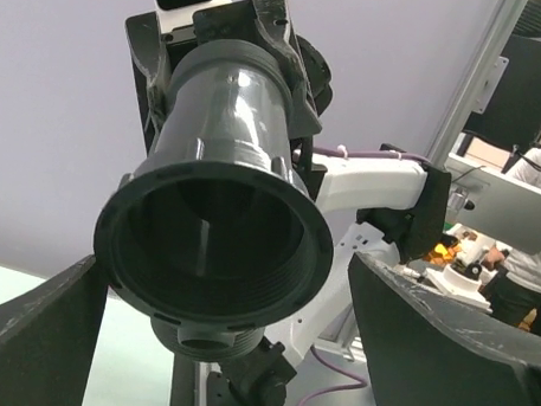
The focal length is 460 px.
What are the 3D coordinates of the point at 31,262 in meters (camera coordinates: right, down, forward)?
(-0.440, 0.109, 0.818)

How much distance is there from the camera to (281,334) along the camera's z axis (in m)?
0.549

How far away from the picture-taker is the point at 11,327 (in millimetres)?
85

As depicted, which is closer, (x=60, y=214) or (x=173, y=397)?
(x=173, y=397)

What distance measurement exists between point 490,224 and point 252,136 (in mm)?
1095

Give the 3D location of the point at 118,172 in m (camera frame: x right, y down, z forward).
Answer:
(-0.265, -0.054, 0.790)

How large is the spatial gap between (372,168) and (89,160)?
19.92 inches

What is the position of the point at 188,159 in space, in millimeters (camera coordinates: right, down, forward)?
(-21, -11, 119)

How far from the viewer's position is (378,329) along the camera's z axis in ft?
0.400

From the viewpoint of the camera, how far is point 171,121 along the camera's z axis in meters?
0.163

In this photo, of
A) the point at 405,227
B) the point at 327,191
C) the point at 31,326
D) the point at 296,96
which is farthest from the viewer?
the point at 405,227

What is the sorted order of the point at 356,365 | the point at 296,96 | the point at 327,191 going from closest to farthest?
the point at 296,96 < the point at 327,191 < the point at 356,365

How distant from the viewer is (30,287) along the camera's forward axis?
712 millimetres

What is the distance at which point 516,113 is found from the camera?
0.945m

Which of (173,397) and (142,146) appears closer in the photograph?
(173,397)

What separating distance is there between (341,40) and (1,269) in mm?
677

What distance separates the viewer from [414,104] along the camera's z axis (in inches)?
32.84

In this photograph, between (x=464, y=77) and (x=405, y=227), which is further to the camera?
(x=464, y=77)

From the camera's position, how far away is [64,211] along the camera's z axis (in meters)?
0.798

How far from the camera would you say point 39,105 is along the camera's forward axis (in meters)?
0.734

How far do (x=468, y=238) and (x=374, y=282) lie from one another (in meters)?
1.471

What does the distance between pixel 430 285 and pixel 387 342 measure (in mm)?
1478
